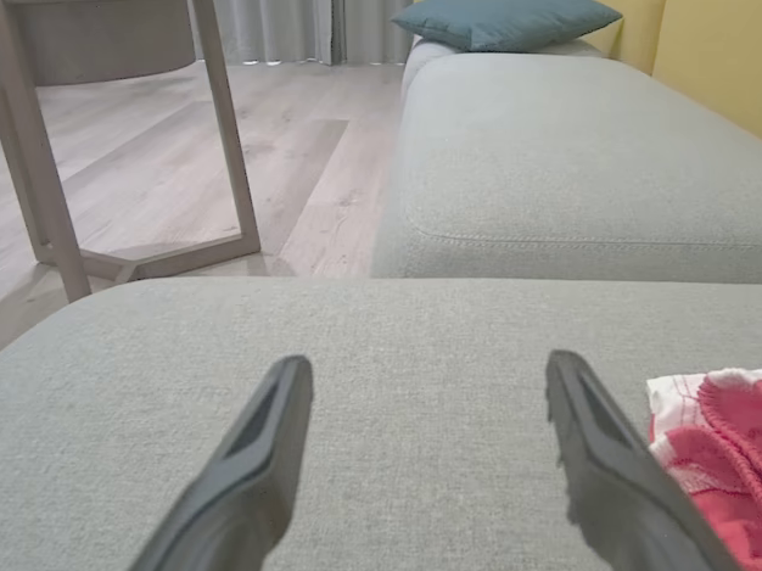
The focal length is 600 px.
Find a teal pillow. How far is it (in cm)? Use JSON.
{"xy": [509, 16], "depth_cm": 154.0}
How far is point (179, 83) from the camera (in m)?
2.883
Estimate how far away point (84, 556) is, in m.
0.229
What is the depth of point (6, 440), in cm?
29.2
